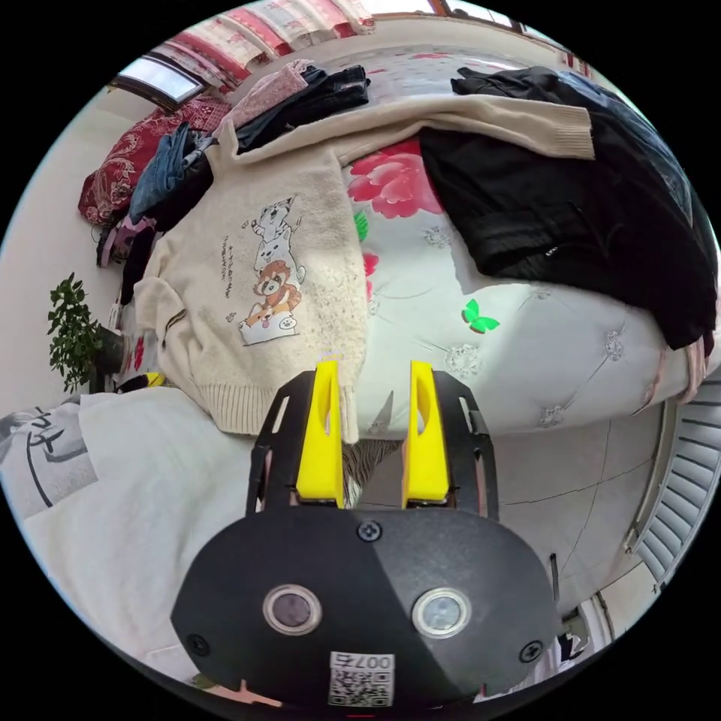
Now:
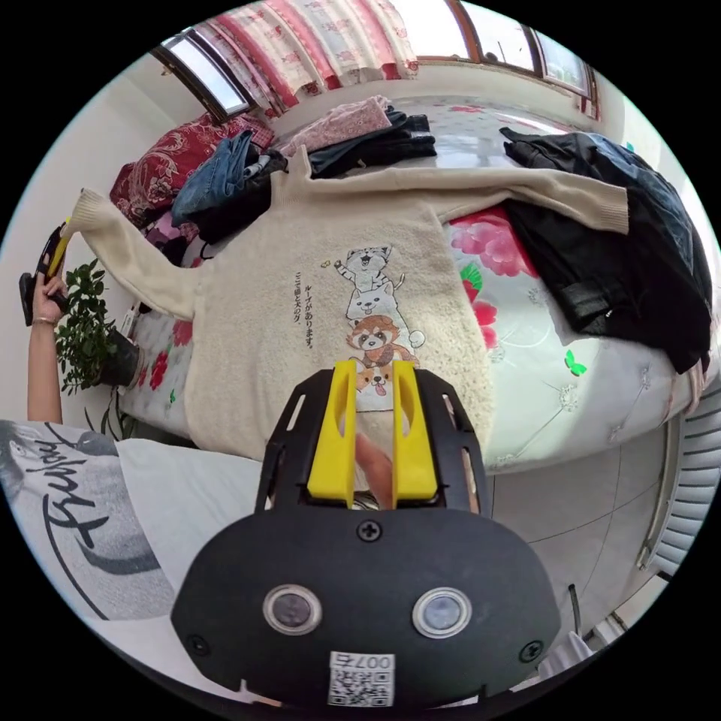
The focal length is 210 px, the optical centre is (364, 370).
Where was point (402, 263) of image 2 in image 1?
[301, 208]
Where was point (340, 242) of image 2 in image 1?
[258, 202]
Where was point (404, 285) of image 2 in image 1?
[299, 227]
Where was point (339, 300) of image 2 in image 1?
[250, 254]
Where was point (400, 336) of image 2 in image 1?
[291, 276]
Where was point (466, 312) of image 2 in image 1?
[350, 244]
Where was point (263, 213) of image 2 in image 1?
[208, 189]
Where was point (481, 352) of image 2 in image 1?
[357, 282]
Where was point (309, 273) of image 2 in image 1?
[233, 235]
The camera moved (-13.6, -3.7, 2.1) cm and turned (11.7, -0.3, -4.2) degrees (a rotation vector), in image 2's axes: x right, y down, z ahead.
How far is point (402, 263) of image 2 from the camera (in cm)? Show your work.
Same point in image 1: (301, 208)
Lens distortion: too large to triangulate
Depth ~ 28.5 cm
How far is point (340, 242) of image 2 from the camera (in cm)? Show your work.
Same point in image 1: (258, 202)
Lens distortion: too large to triangulate
Depth ~ 33.6 cm
